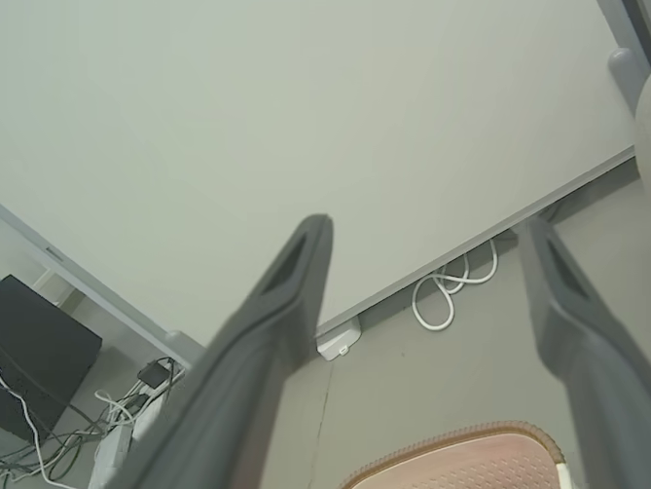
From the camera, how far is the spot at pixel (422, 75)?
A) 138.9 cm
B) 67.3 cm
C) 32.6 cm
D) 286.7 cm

B) 67.3 cm

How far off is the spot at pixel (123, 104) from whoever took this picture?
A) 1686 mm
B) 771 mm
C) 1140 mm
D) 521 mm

B) 771 mm

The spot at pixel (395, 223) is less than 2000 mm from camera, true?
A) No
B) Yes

B) Yes

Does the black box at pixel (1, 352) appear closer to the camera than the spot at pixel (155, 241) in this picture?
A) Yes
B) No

B) No

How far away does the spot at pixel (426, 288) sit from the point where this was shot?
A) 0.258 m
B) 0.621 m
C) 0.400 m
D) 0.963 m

D) 0.963 m

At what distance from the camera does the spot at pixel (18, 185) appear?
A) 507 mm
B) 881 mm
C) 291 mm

B) 881 mm

